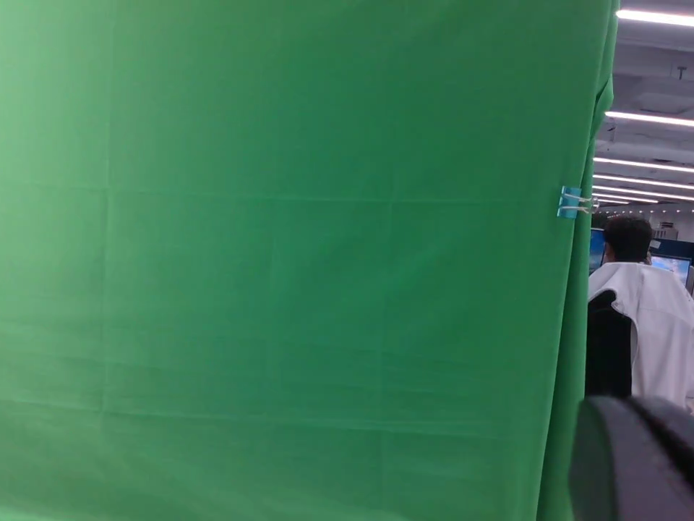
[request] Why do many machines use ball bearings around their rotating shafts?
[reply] Ball bearings reduce friction, so the shafts can turn smoothly with less wear.
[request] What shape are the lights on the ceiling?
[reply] They are long, thin, straight strips.
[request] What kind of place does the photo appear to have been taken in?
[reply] It looks like a large indoor room, such as an office or workspace, with rows of ceiling lights.
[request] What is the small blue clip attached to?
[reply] The edge of the green cloth
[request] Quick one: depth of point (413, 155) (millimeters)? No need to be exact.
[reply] 710 mm.
